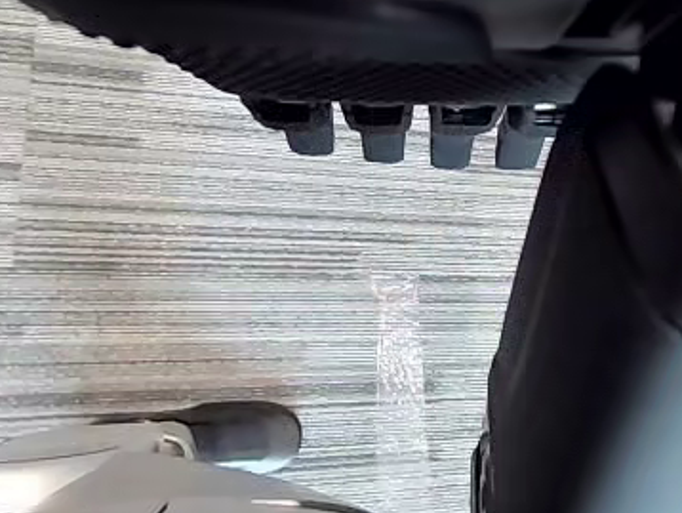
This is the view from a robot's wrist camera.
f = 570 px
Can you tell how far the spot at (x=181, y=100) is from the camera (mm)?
579 mm

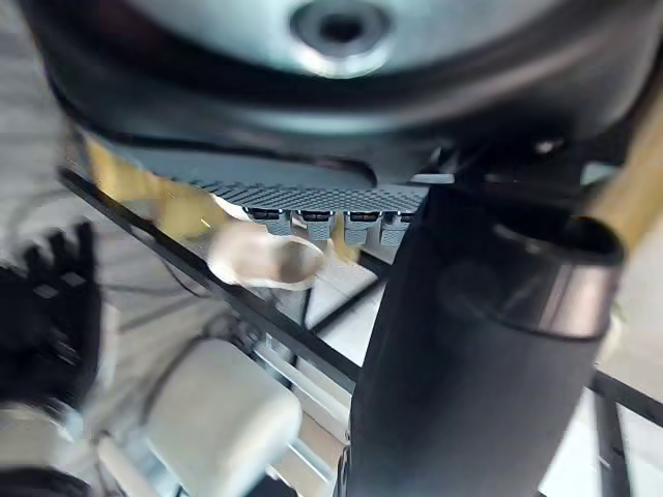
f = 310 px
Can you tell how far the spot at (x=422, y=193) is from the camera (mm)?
65 mm

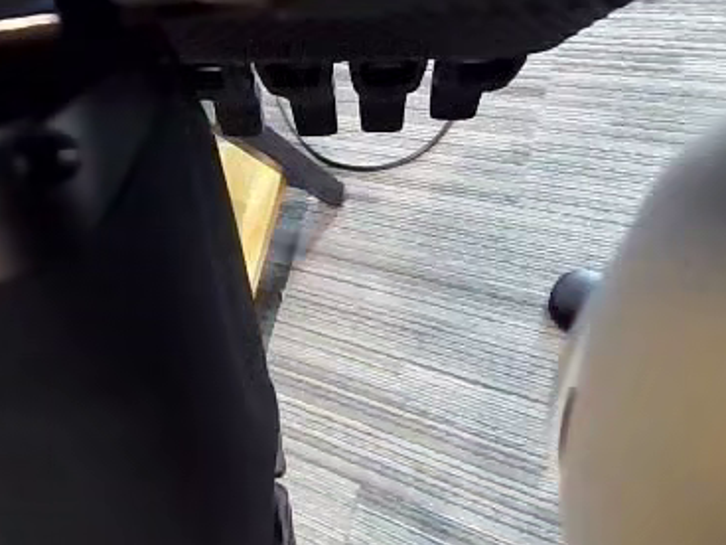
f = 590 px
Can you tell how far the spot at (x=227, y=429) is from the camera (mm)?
64 mm

